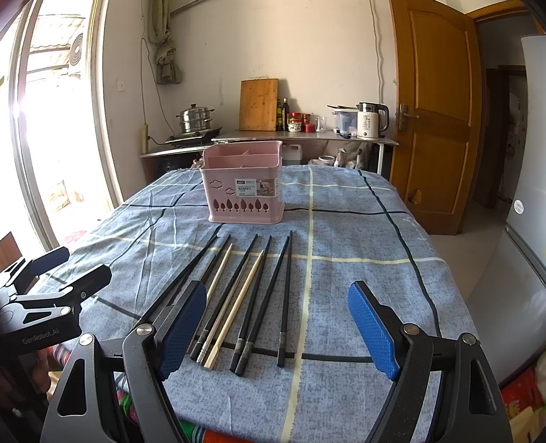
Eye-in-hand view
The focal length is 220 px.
As for the spot at pixel [387, 141] and the spot at pixel [258, 278], the farther away is the spot at pixel [387, 141].
The depth of the spot at pixel [205, 372] is 0.17 metres.
Comparing the spot at pixel [350, 223] with the spot at pixel [257, 51], the object at greater depth is the spot at pixel [257, 51].
Along the camera's viewing axis, the spot at pixel [382, 107] is 1.10 metres out.
The Euclidean distance from the spot at pixel [382, 107] to the spot at pixel [304, 345] measures 1.37 metres.
Measured from the camera, the spot at pixel [304, 345] is 0.20 metres away.
